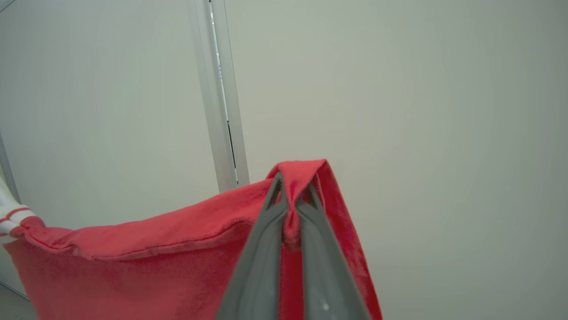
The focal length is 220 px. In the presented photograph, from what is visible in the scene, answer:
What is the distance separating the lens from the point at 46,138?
2.064 ft

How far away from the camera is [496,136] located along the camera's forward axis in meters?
0.303

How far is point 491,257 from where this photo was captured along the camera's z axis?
330 mm

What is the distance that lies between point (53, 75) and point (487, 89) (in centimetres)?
96.1

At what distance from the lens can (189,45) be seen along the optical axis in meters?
0.430

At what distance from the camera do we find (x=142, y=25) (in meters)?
0.452

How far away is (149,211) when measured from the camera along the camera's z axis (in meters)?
0.552

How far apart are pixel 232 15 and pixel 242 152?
25.3cm

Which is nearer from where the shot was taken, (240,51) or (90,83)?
(240,51)

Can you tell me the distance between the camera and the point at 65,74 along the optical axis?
0.552 meters

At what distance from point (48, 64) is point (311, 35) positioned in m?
0.725

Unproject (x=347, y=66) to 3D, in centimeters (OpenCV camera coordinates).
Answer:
(10.3, -14.8, 35.0)

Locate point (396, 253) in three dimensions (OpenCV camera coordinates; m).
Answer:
(0.196, 0.163, 0.376)

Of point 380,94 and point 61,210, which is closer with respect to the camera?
point 380,94

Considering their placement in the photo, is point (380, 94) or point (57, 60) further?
point (57, 60)

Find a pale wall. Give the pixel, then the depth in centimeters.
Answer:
(421, 110), 32.8 centimeters

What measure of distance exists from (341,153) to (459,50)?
0.721 feet

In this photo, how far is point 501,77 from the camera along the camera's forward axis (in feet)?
0.939
